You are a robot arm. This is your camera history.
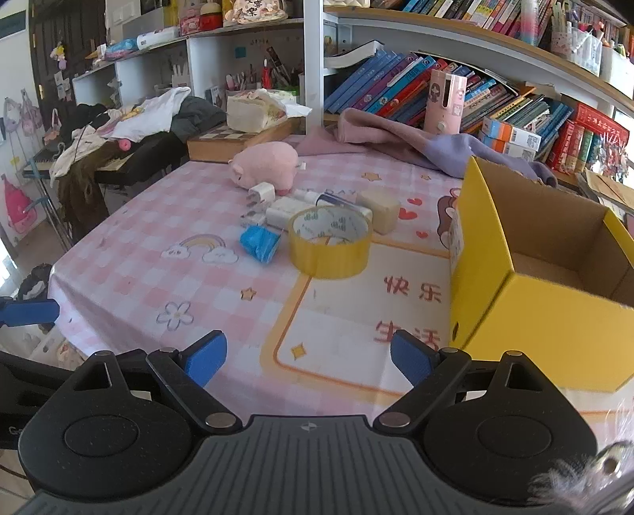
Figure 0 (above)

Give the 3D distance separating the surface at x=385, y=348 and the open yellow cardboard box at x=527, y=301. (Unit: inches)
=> 5.1 inches
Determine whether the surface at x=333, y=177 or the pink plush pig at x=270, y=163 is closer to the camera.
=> the pink plush pig at x=270, y=163
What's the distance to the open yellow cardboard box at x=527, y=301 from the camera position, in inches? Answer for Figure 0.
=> 6.0 inches
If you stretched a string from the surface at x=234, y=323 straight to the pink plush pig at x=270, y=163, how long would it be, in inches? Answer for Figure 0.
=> 9.7 inches
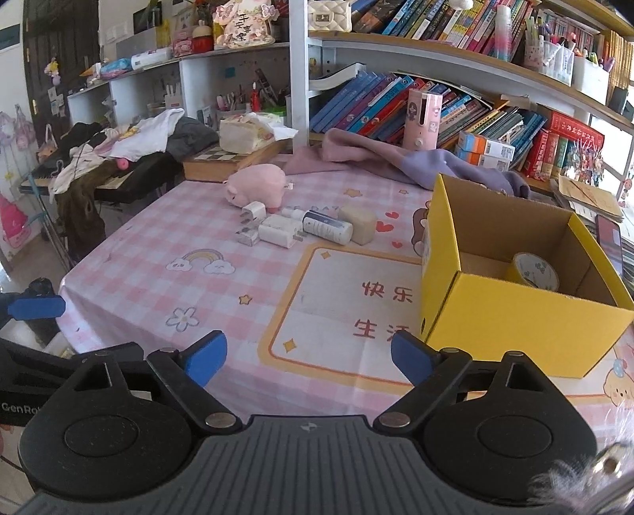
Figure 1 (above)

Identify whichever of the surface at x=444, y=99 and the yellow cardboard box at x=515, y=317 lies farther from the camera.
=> the surface at x=444, y=99
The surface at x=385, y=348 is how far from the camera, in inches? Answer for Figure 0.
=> 9.6 inches
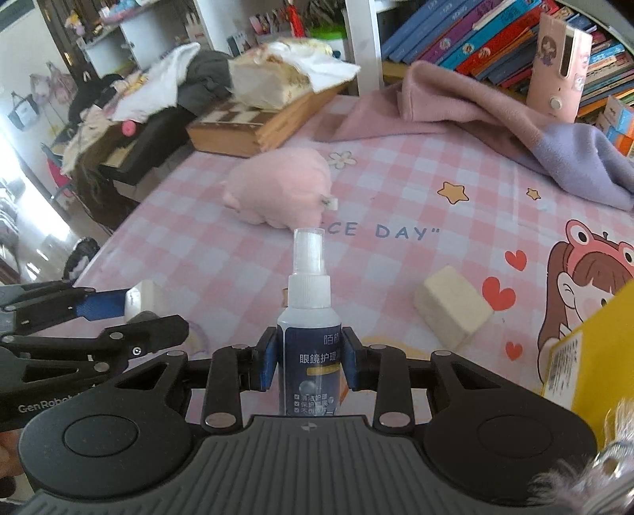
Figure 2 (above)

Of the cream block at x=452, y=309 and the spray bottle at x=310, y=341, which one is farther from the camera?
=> the cream block
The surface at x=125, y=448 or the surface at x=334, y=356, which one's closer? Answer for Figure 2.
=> the surface at x=125, y=448
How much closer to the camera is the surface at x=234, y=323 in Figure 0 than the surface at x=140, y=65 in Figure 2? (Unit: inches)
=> 17.3 inches
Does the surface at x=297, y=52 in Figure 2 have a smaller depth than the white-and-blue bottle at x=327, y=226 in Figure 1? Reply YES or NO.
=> YES
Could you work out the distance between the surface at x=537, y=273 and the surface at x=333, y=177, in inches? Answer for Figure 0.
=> 14.2 inches
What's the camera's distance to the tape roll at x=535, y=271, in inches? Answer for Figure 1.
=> 12.7 inches
